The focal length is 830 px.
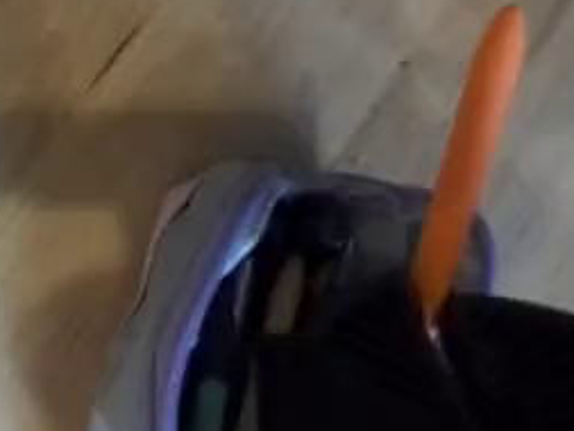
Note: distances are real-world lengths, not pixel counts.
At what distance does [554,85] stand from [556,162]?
0.105ft

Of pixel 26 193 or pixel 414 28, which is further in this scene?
pixel 414 28

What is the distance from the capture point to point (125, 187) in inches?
12.10

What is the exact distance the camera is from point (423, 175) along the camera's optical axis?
33.8 cm

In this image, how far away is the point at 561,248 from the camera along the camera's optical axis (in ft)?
1.152

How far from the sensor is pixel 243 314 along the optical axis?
279mm

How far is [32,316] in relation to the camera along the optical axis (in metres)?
0.296

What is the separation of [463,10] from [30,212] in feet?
0.626

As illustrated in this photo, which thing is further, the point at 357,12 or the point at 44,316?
the point at 357,12

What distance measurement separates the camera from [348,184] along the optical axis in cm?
27.3

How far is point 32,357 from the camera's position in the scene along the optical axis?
0.969ft

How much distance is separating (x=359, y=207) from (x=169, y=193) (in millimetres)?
80

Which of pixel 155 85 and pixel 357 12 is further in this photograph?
pixel 357 12

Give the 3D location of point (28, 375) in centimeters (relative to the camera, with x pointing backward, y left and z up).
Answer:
(-29.5, 9.5, -5.9)

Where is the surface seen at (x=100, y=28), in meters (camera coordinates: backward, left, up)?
(-0.309, 0.070, 0.070)

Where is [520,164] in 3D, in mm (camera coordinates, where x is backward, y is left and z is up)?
(-348, -95, 21)

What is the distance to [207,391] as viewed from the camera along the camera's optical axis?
0.274 m

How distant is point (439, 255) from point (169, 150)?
0.144 m

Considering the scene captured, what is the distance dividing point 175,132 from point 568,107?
0.165 meters

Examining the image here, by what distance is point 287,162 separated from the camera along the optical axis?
324mm

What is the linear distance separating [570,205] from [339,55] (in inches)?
4.56
